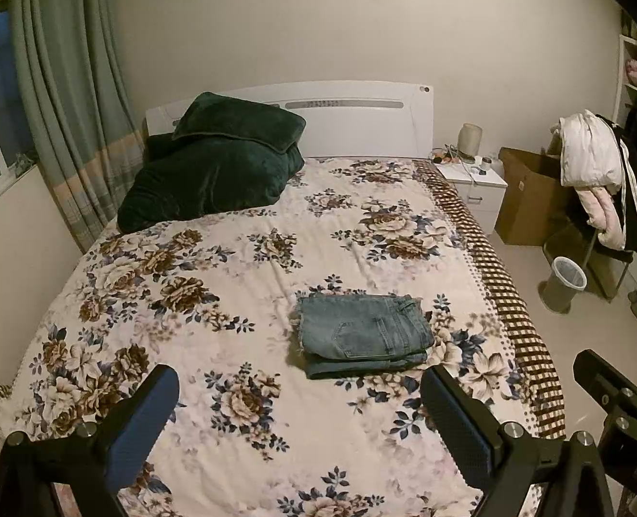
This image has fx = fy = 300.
Input: So which is further, the surface at (250, 355) or the surface at (316, 496)?
Output: The surface at (250, 355).
Input: what is distance of the surface at (395, 94) to the camera
A rough figure will do.
Output: 1.58 metres.
Input: Range to the surface at (178, 491)? A rough figure will do.
Output: 0.46 metres.
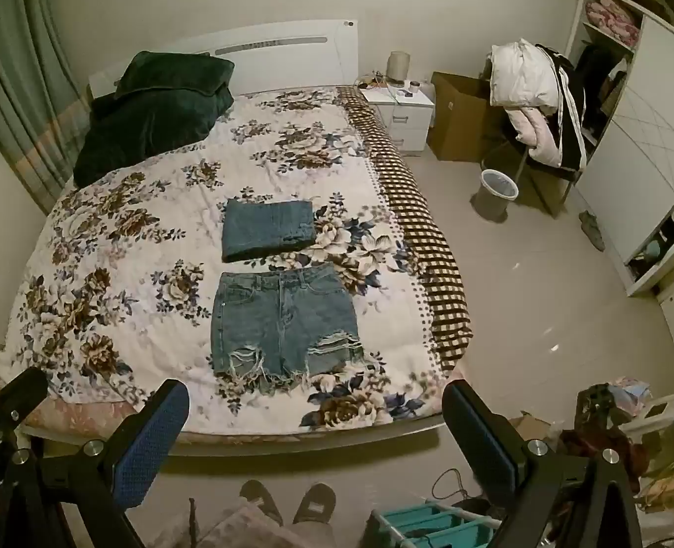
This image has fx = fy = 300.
Input: So which is further, the surface at (205, 56) or the surface at (322, 68)?
Output: The surface at (322, 68).
Input: what is distance of the surface at (207, 172) to the camera
A rough figure will do.
Output: 1.20 metres.
Input: Range to the surface at (66, 368)? A rough figure will do.
Output: 0.68 metres.
